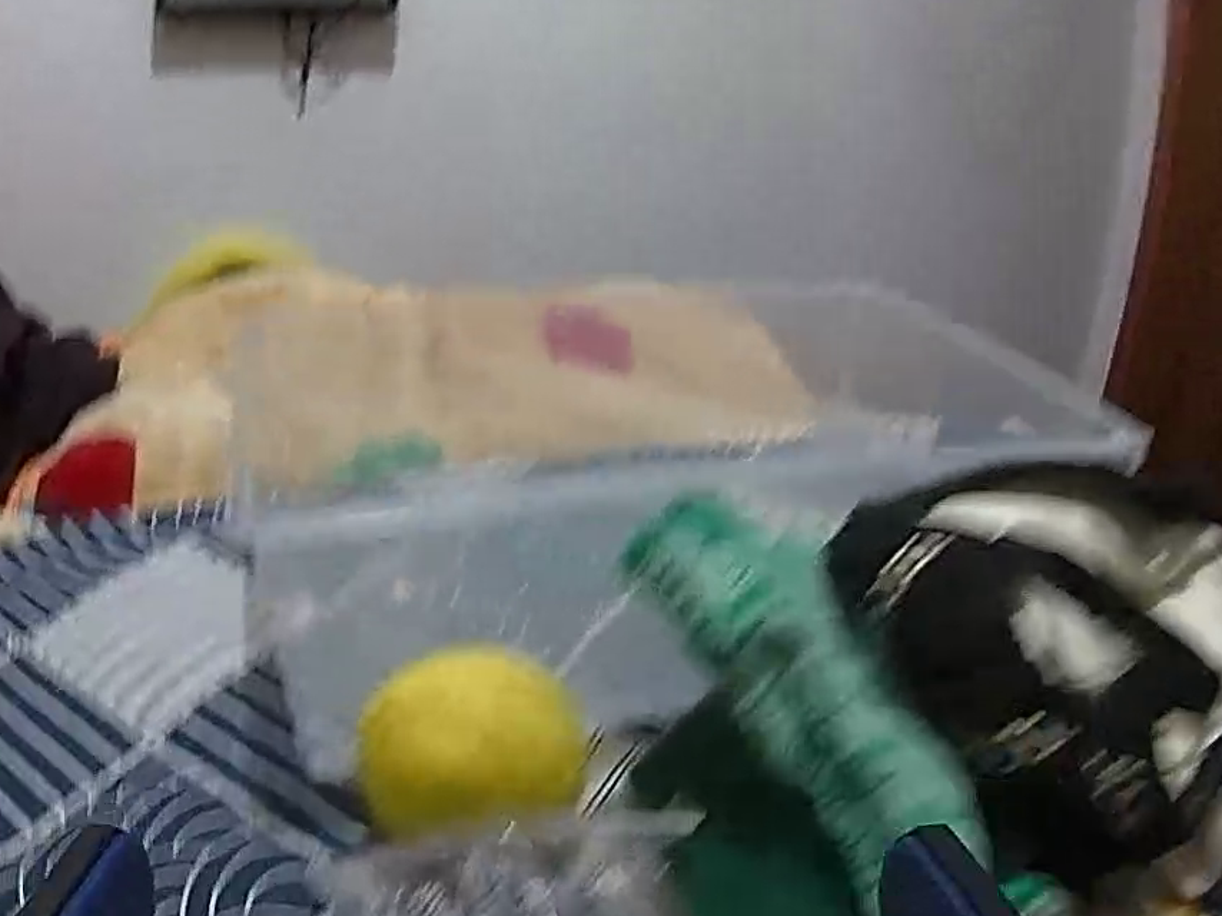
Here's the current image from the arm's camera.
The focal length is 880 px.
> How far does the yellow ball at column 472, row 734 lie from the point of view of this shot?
It's about 16 centimetres away.
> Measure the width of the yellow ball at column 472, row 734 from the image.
Something like 5 centimetres.
